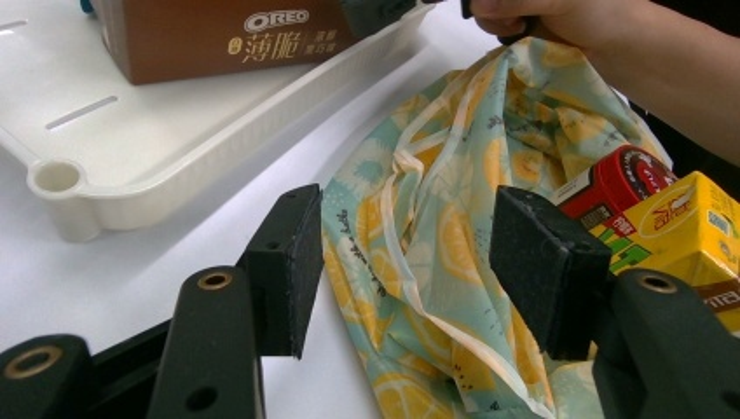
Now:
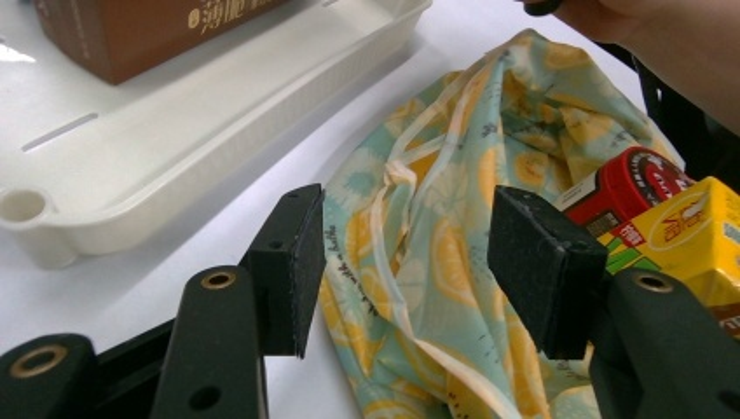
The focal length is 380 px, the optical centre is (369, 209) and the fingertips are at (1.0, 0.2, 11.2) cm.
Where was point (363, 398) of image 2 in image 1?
[373, 371]
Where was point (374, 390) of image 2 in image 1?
[383, 363]
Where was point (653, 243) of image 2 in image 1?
[643, 232]
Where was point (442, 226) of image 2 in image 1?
[448, 211]
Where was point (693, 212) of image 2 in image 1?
[681, 203]
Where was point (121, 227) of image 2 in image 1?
[147, 202]
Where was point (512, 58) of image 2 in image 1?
[515, 56]
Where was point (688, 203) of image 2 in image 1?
[676, 195]
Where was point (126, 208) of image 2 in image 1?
[154, 184]
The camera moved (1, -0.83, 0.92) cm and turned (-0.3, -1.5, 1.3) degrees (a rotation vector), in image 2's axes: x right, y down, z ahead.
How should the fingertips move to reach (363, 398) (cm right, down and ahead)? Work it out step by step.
Match in image 1: (373, 371)
Lens distortion: small
Without the rotation = (373, 371) rotated by (0.3, 1.5, -1.3) degrees = (387, 369)
Disparity in y = 369 - 398 = -29 px
Pixels from centre = 369 - 209 = 160 px
Depth = (focal length · move down - pixels from centre · move ahead) / disparity = (380 · (-0.83) - 160 · 0.92) / (-29) = (-315.4 - 147.2) / (-29) = -462.6 / (-29) = 16.0 cm
Right of the camera = (x - centre x) · depth / focal length = (363 - 369) · 16.0 / 380 = -0.3 cm
Down from the camera = (y - centre y) · depth / focal length = (398 - 209) · 16.0 / 380 = 8.0 cm
Offset = (right, down, depth) - fingertips = (-0.3, 8.0, 16.0) - (1.0, 0.2, 11.2) = (-1.3, 7.8, 4.8) cm
If I closed now, would that point be between the fingertips? no
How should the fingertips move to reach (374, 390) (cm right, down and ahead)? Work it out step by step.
Match in image 1: (383, 363)
Lens distortion: small
Without the rotation = (383, 363) rotated by (0.3, 1.5, -1.3) degrees = (396, 360)
Disparity in y = 360 - 390 = -30 px
Pixels from centre = 360 - 209 = 151 px
Depth = (focal length · move down - pixels from centre · move ahead) / disparity = (380 · (-0.83) - 151 · 0.92) / (-30) = (-315.4 - 138.92) / (-30) = -454.32 / (-30) = 15.1 cm
Right of the camera = (x - centre x) · depth / focal length = (374 - 369) · 15.1 / 380 = 0.2 cm
Down from the camera = (y - centre y) · depth / focal length = (390 - 209) · 15.1 / 380 = 7.2 cm
Offset = (right, down, depth) - fingertips = (0.2, 7.2, 15.1) - (1.0, 0.2, 11.2) = (-0.8, 7.0, 3.9) cm
If I closed now, would that point be between the fingertips? no
